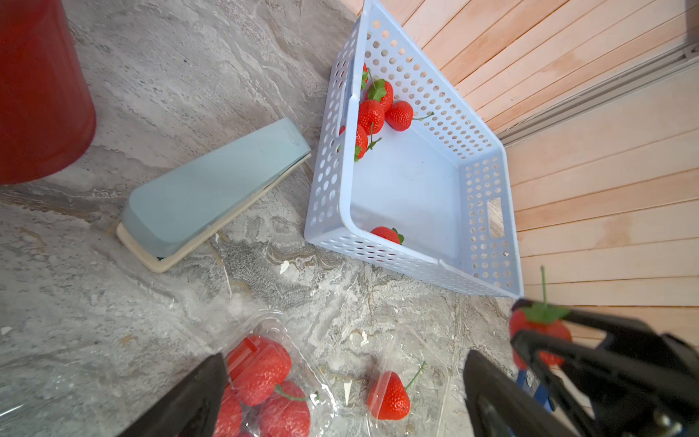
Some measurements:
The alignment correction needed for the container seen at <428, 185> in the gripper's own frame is 14.0 cm to the right and 4.2 cm down.
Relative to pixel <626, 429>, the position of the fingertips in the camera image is higher.
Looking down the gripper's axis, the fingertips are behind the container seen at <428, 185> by 32.2 cm.
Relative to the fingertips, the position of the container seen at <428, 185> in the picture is higher.
